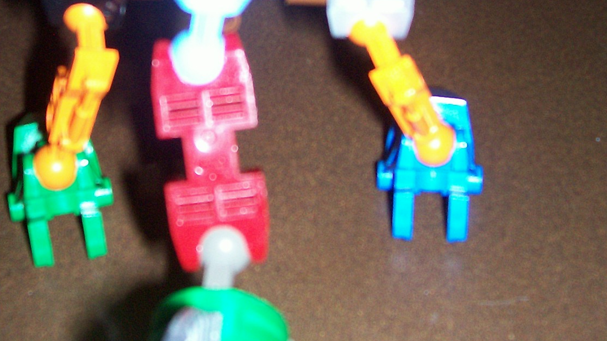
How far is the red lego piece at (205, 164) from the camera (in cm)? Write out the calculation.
Opposite edges: (164, 40), (196, 270)
Actual size ≈ 4.8 cm
Size in pixels = sqrt((196 - 164)^2 + (270 - 40)^2) = 232 px
Focal length ≈ 1090 px
Depth = focal length * actual size / size in pixels = 1090 * 4.8 / 232 = 22.6 cm
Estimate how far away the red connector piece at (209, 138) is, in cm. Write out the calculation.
Opposite edges: (168, 40), (196, 271)
Actual size ≈ 4.7 cm
Size in pixels = sqrt((196 - 168)^2 + (271 - 40)^2) = 233 px
Depth = focal length * actual size / size in pixels = 1090 * 4.7 / 233 = 22.0 cm
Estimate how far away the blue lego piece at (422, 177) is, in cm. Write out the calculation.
Opposite edges: (449, 96), (449, 242)
Actual size ≈ 3.5 cm
Size in pixels = 242 - 96 = 146 px
Depth = focal length * actual size / size in pixels = 1090 * 3.5 / 146 = 26.1 cm
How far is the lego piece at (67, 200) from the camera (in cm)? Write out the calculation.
Opposite edges: (35, 115), (35, 265)
Actual size ≈ 3.5 cm
Size in pixels = 265 - 115 = 150 px
Depth = focal length * actual size / size in pixels = 1090 * 3.5 / 150 = 25.4 cm
